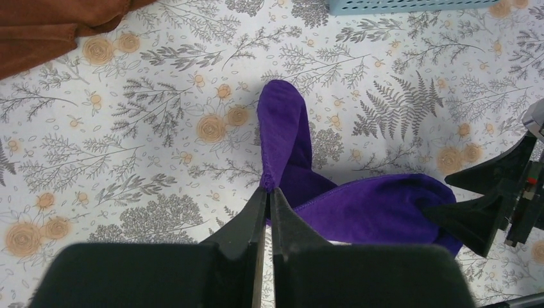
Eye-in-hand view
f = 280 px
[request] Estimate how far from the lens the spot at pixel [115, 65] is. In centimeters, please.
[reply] around 36.9 cm
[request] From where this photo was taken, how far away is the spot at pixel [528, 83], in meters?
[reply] around 0.447 m
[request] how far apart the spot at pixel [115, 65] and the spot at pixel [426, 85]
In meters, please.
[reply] around 0.455 m
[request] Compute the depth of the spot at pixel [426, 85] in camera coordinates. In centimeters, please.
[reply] around 42.5 cm
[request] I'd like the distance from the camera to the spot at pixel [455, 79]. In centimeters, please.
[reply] around 43.1 cm
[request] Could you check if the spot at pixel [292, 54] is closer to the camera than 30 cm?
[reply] no
